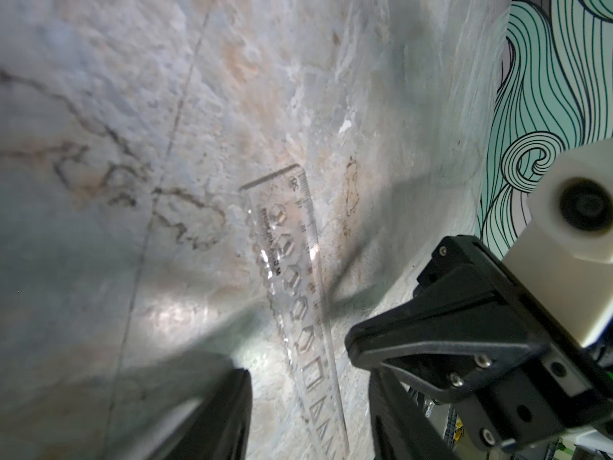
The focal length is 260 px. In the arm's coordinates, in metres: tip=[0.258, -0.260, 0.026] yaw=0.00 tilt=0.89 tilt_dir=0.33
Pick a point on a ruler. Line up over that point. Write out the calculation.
Ruler: pixel (279, 208)
Spot straight below the gripper: (268, 353)
Error right in the picture ≈ 0.007 m
Error up in the picture ≈ 0.057 m
Picture right, in the arm's axes = (cos(yaw), sin(yaw)) = (cos(0.00), sin(0.00)) = (1.000, 0.000)
Picture up, in the arm's axes = (-sin(yaw), cos(yaw)) = (0.000, 1.000)
Move = error right · picture right + error up · picture up = 0.007 · (1.000, 0.000) + 0.057 · (0.000, 1.000) = (0.007, 0.057) m
Target = tip + move = (0.258, -0.260) + (0.007, 0.057) = (0.265, -0.203) m
Length of the move = √(0.007² + 0.057²) = 0.057 m
Lined up before moving (within 0.02 m)? 0.057 ≥ 0.02, so no
